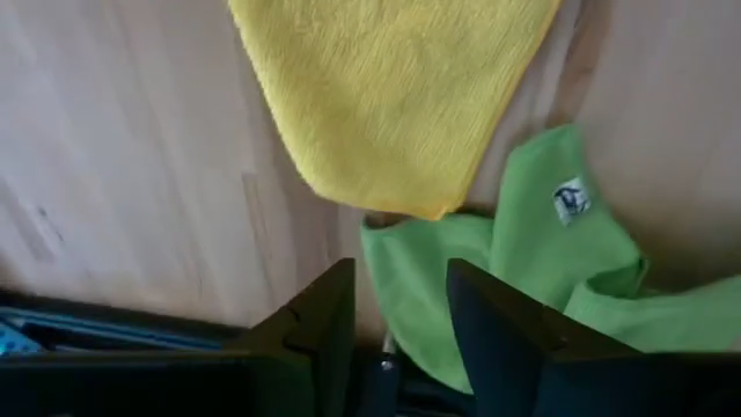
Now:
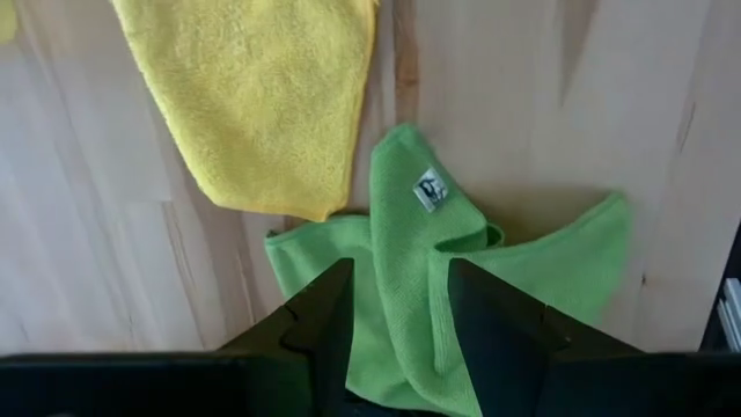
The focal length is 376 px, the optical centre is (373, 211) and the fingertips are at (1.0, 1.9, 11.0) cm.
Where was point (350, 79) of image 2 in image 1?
[508, 60]
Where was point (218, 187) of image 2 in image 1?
[322, 177]
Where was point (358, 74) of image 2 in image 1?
[521, 56]
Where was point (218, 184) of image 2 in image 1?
[322, 174]
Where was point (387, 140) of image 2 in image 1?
[538, 141]
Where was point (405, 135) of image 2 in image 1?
[563, 138]
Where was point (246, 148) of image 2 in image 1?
[356, 129]
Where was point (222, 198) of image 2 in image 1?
[326, 190]
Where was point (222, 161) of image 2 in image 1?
[329, 146]
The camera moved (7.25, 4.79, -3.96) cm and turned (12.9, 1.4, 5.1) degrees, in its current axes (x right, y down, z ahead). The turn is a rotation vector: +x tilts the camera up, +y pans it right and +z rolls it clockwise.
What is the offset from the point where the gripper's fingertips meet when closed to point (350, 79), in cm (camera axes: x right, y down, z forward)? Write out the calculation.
Match in image 1: (508, 60)
Lens distortion: small
With the camera's turn undone = (508, 60) rotated by (-12.9, -1.4, -5.1) degrees = (480, 142)
Shift in x = 480 - 350 = 130 px
Pixels from centre = 480 - 373 = 107 px
Depth = (focal length · move right - pixels from centre · move ahead) / shift = (376 · 7.25 - 107 · (-3.96)) / 130 = (2726 - (-423.72)) / 130 = 3149.72 / 130 = 24.2 cm
Right of the camera = (x - centre x) · depth / focal length = (350 - 373) · 24.2 / 376 = -1.5 cm
Down from the camera = (y - centre y) · depth / focal length = (79 - 211) · 24.2 / 376 = -8.5 cm
From the fingertips = (right, down, depth) - fingertips = (-1.5, -8.5, 24.2) - (1.0, 1.9, 11.0) = (-2.5, -10.4, 13.2) cm
Is that point where the fingertips would close? no
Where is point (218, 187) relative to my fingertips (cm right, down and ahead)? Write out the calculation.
Match in image 1: (322, 177)
Lens distortion: small
With the camera's turn undone = (322, 177) rotated by (-12.9, -1.4, -5.1) degrees = (313, 267)
Shift in x = 313 - 218 = 95 px
Pixels from centre = 313 - 373 = -60 px
Depth = (focal length · move right - pixels from centre · move ahead) / shift = (376 · 7.25 - (-60) · (-3.96)) / 95 = (2726 - 237.6) / 95 = 2488.4 / 95 = 26.2 cm
Right of the camera = (x - centre x) · depth / focal length = (218 - 373) · 26.2 / 376 = -10.8 cm
Down from the camera = (y - centre y) · depth / focal length = (187 - 211) · 26.2 / 376 = -1.7 cm
From the fingertips = (right, down, depth) - fingertips = (-10.8, -1.7, 26.2) - (1.0, 1.9, 11.0) = (-11.8, -3.6, 15.2) cm
Is that point where the fingertips would close? no
